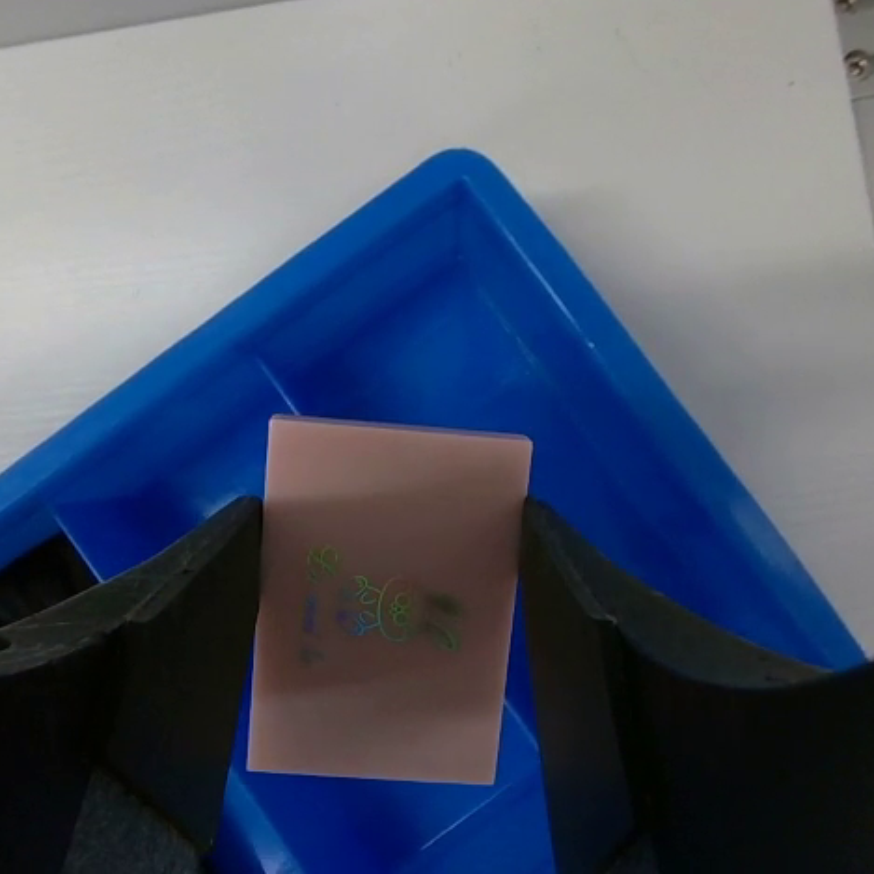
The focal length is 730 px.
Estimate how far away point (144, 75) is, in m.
0.300
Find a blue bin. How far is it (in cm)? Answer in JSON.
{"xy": [437, 310], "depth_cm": 28.7}
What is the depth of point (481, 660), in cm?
14.8
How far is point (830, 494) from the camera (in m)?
0.285
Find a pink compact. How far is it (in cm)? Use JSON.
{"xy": [392, 520], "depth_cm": 14.3}
